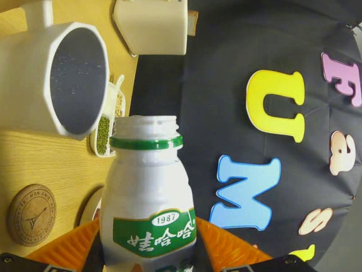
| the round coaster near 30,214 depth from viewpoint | 164 millimeters |
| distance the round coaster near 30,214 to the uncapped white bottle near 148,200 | 174 millimeters |
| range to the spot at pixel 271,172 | 717 millimeters |
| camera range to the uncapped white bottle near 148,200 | 90 millimeters |
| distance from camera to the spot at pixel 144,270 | 88 millimeters |
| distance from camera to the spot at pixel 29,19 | 64 millimeters |
